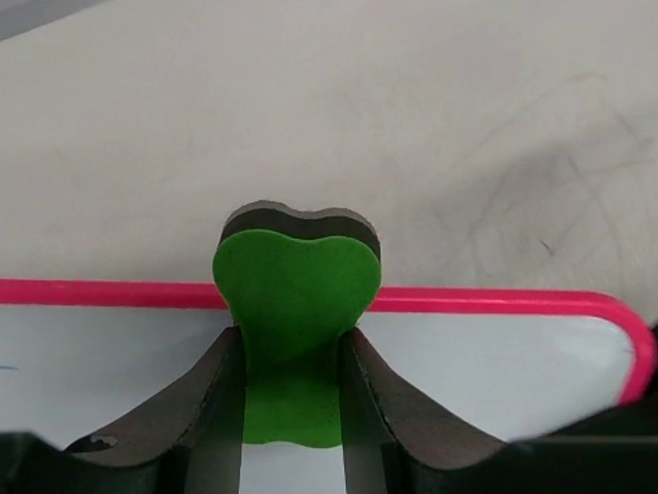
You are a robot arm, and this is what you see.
camera range to the green eraser @ (x=294, y=315) (centimeters) ... 13.2
pixel (x=654, y=419) z distance from camera (centimeters) ... 17.6
the green eraser @ (x=294, y=315) ↔ pixel (x=306, y=443) distance (centimeters) ... 4.1
pixel (x=614, y=250) distance from viewpoint (centimeters) ... 38.6
pixel (x=390, y=418) depth value (centimeters) ... 8.5
sensor-to-pixel (x=77, y=168) distance (centimeters) ... 36.0
depth reading for pixel (x=560, y=67) (centimeters) ... 40.8
